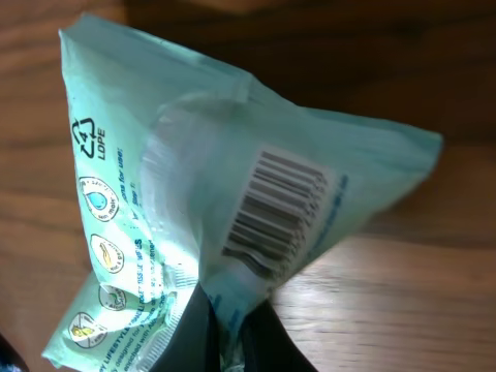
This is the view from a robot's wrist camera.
Lining up the fingers on the green wipes pack means moving them 0.3 cm to the right and 4.0 cm up.
